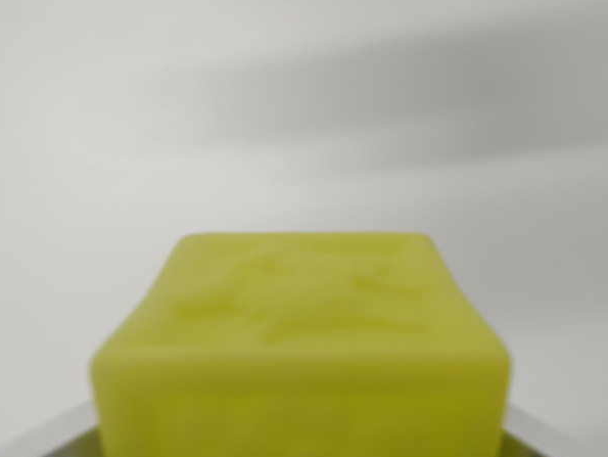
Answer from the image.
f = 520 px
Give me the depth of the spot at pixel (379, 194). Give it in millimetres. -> 344 millimeters
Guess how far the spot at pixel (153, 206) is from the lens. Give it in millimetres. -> 347 millimeters
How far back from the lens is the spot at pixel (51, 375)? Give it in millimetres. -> 387 millimeters
